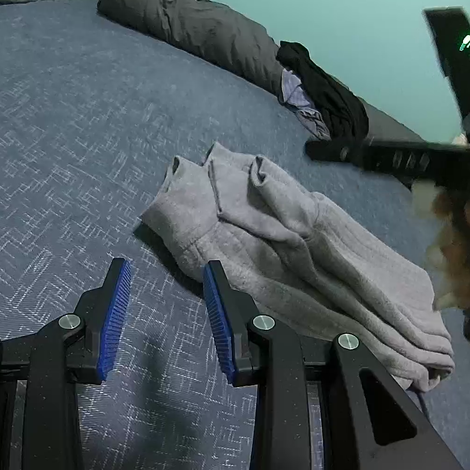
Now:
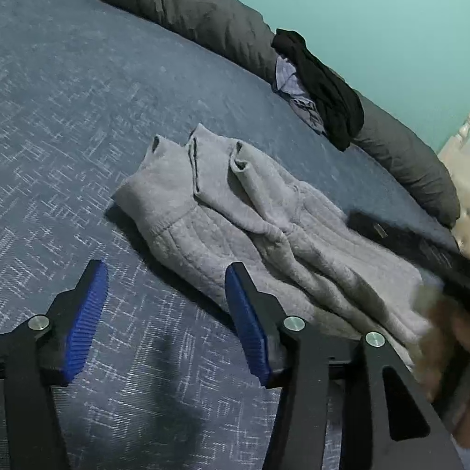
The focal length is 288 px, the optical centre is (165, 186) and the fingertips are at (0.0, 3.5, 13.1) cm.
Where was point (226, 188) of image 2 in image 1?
[246, 204]
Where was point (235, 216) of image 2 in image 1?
[255, 228]
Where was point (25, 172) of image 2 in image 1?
[57, 194]
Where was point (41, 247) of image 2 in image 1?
[77, 265]
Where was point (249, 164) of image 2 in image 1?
[268, 177]
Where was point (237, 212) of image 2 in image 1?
[257, 224]
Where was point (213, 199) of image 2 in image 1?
[233, 216]
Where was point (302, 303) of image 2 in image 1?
[317, 305]
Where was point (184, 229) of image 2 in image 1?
[208, 243]
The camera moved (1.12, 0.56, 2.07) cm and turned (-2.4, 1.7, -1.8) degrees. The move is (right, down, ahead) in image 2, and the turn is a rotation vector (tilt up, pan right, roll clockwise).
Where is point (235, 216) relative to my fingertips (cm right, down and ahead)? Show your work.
Same point in image 1: (255, 228)
Lens distortion: small
Without the rotation = (255, 228) rotated by (2.4, -1.7, 1.8) degrees = (244, 218)
Parallax in x = 244 − 235 = 9 px, too small to triangulate
Depth by eye ≈ 21.8 cm
Right of the camera = (x − centre x) × depth ÷ focal length = (235 − 165) × 21.8 ÷ 288 = 5.3 cm
Down from the camera = (y − centre y) × depth ÷ focal length = (216 − 186) × 21.8 ÷ 288 = 2.3 cm
From the fingertips = (right, down, depth) − fingertips = (5.3, 2.3, 21.8) − (0.0, 3.5, 13.1) = (5.3, -1.2, 8.7) cm
Between the fingers? no
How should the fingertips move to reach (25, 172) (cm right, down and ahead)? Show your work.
Same point in image 1: (57, 194)
Lens distortion: too large to triangulate
Depth by eye ≈ 20.4 cm
Right of the camera ≈ -10.8 cm
Down from the camera ≈ -1.1 cm
From the fingertips = (right, down, depth) − fingertips = (-10.8, -1.1, 20.4) − (0.0, 3.5, 13.1) = (-10.8, -4.6, 7.3) cm
Between the fingers? no
